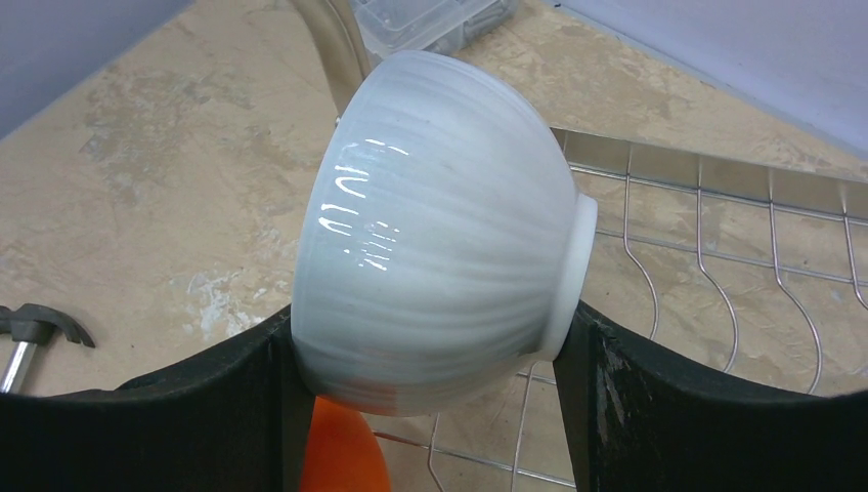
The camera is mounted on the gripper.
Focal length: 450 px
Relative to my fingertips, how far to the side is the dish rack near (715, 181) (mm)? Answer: Right by 149 millimetres
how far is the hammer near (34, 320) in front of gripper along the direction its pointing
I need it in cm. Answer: 4.7 centimetres
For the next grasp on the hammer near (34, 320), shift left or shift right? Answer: Left
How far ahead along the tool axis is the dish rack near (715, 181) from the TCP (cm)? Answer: 9.6 centimetres
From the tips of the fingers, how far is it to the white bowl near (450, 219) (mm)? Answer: 59 millimetres
